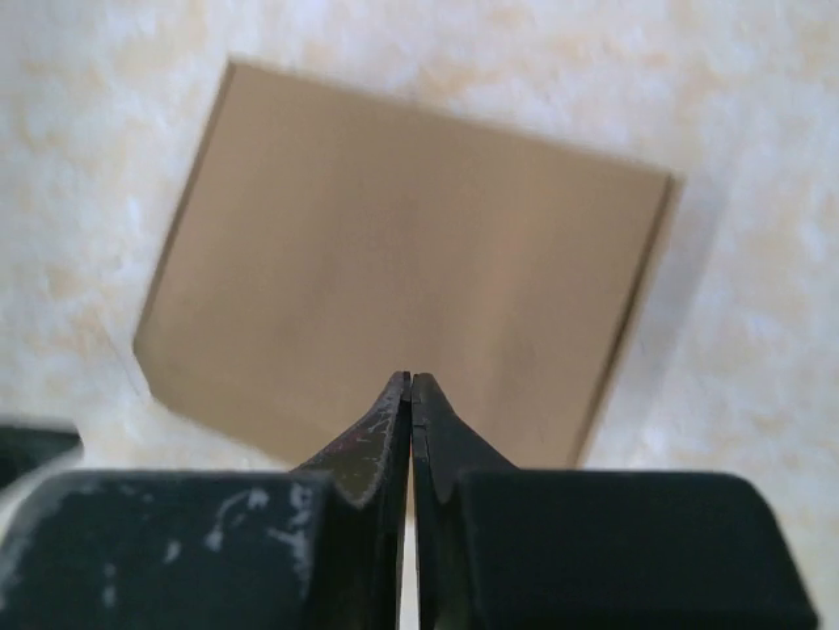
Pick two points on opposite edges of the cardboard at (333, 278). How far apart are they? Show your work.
Actual span ≈ 25.6 cm
Opposite edges: (170, 236), (616, 353)
Span in pixels = sqrt((616 - 170)^2 + (353 - 236)^2) = 461 px
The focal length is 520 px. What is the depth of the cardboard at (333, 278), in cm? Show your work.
Depth = focal length * actual span / span in pixels = 520 * 25.6 / 461 = 28.9 cm
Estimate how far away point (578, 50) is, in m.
0.324
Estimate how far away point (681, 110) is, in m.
0.312
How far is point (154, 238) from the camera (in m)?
0.372
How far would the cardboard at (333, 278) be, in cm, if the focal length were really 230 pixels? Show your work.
Depth = focal length * actual span / span in pixels = 230 * 25.6 / 461 = 12.8 cm
